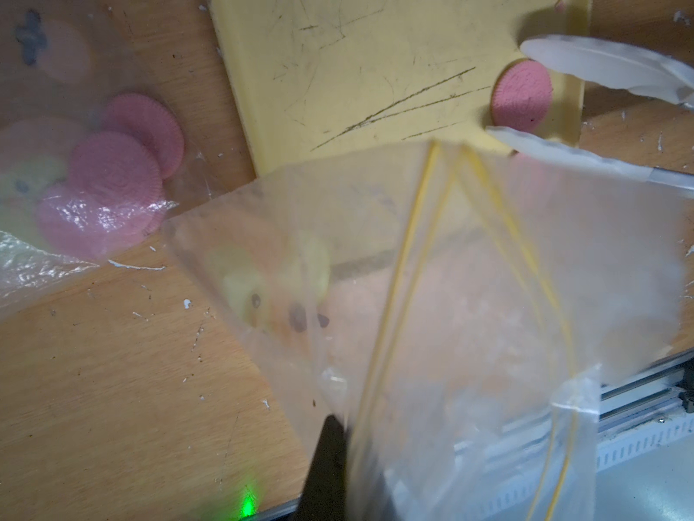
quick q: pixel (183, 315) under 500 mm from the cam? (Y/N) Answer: Y.
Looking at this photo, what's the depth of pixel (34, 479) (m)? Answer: Maybe 0.215 m.
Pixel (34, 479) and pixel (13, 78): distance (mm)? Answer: Around 265 mm, point to point.
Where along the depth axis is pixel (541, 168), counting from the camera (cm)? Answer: About 22.3 cm.
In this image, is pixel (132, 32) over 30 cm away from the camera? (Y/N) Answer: N.
